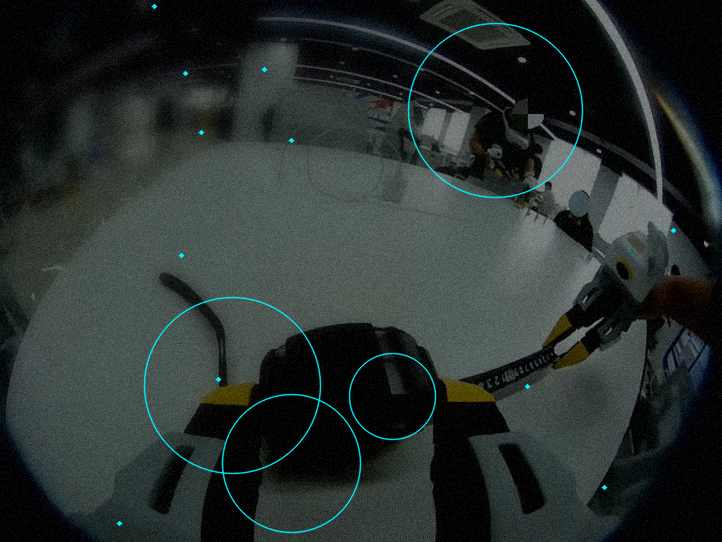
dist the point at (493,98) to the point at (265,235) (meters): 6.25
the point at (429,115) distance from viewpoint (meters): 5.30
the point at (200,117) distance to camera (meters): 3.74
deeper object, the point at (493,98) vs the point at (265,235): point at (493,98)
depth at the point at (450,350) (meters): 0.21
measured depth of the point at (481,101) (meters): 4.15
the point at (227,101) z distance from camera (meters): 3.86
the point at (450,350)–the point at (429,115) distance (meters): 7.04
